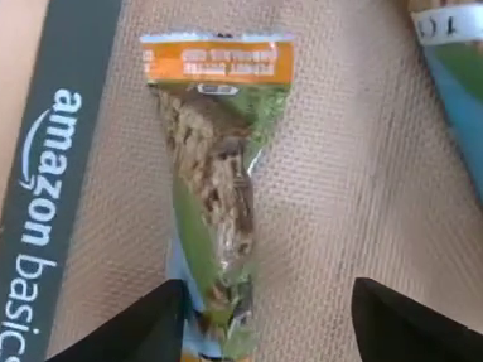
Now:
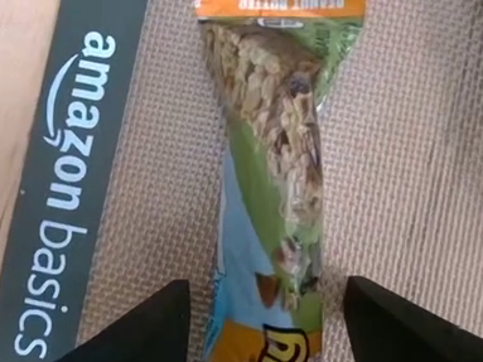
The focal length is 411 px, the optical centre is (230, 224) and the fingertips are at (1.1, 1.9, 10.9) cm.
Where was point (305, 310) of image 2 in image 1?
[232, 342]
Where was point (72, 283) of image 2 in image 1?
[43, 309]
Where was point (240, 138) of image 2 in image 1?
[179, 193]
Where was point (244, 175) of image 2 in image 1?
[181, 226]
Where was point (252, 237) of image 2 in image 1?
[189, 278]
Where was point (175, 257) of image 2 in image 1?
[131, 288]
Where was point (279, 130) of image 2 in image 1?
[211, 188]
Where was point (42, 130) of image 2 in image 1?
[18, 176]
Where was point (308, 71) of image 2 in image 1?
[237, 136]
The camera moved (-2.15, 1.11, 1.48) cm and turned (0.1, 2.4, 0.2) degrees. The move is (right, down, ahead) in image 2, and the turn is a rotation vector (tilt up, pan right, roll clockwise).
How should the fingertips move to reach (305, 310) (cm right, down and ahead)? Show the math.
In image 1: (232, 342)
Lens distortion: small
With the camera's turn undone = (232, 342) rotated by (-0.1, -2.4, -0.2) degrees = (215, 343)
Disparity in x = 215 - 305 = -90 px
Pixels from centre = 215 - 230 = -15 px
Depth = (focal length * move right - pixels from centre * move ahead) / disparity = (411 * (-2.15) - (-15) * 1.48) / (-90) = (-883.65 - (-22.2)) / (-90) = -861.45 / (-90) = 9.6 cm
Right of the camera = (x - centre x) * depth / focal length = (305 - 230) * 9.6 / 411 = 1.8 cm
Down from the camera = (y - centre y) * depth / focal length = (310 - 224) * 9.6 / 411 = 2.0 cm
Offset = (right, down, depth) - fingertips = (1.8, 2.0, 9.6) - (1.1, 1.9, 10.9) = (0.7, 0.1, -1.3) cm
Between the fingers? yes
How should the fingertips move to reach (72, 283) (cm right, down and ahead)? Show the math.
In image 1: (43, 309)
Lens distortion: small
With the camera's turn undone = (43, 309) rotated by (-0.1, -2.4, -0.2) degrees = (22, 312)
Disparity in x = 22 - 72 = -50 px
Pixels from centre = 22 - 230 = -208 px
Depth = (focal length * move right - pixels from centre * move ahead) / disparity = (411 * (-2.15) - (-208) * 1.48) / (-50) = (-883.65 - (-307.84)) / (-50) = -575.81 / (-50) = 11.5 cm
Right of the camera = (x - centre x) * depth / focal length = (72 - 230) * 11.5 / 411 = -4.4 cm
Down from the camera = (y - centre y) * depth / focal length = (283 - 224) * 11.5 / 411 = 1.7 cm
Offset = (right, down, depth) - fingertips = (-4.4, 1.7, 11.5) - (1.1, 1.9, 10.9) = (-5.5, -0.2, 0.6) cm
Between the fingers? no
